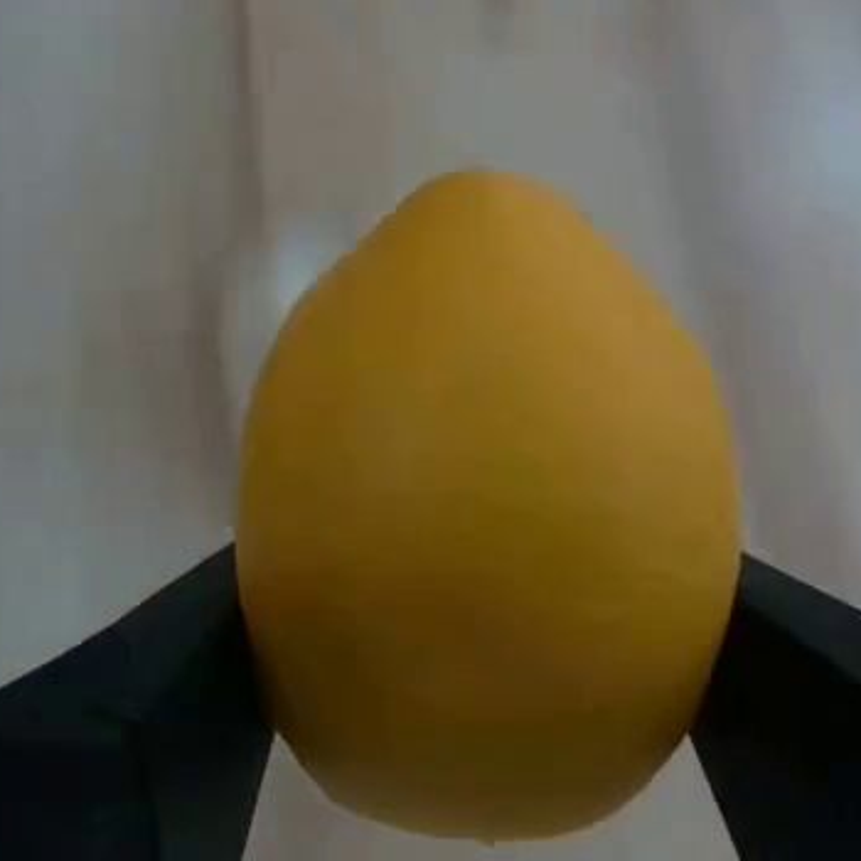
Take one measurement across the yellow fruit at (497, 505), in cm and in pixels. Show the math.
Real size ≈ 4.8 cm
Opposite edges: (239, 505), (736, 505)
Size in pixels = 736 − 239 = 497 px
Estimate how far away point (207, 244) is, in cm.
19.4
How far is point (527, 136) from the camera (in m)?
0.23
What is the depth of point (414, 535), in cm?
6.9
